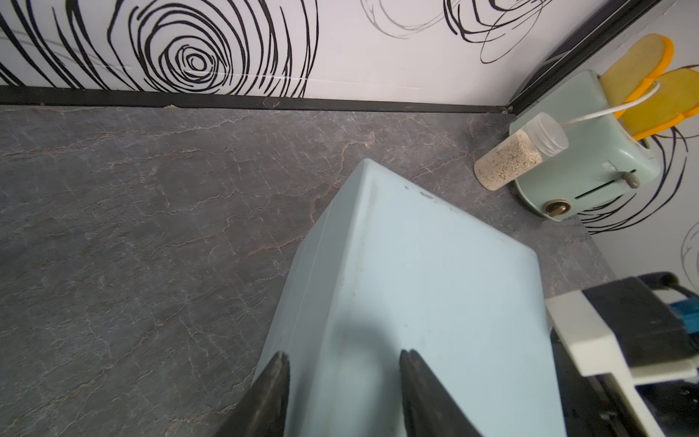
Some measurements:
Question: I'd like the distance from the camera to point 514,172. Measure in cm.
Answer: 43 cm or so.

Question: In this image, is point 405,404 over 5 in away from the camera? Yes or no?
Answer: No

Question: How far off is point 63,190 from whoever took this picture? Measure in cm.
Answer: Close to 21 cm.

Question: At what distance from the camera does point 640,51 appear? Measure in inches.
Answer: Around 16 in.

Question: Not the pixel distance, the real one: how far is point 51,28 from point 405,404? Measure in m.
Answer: It's about 0.38 m.

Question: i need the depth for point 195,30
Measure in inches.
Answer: Somewhere near 11 in.

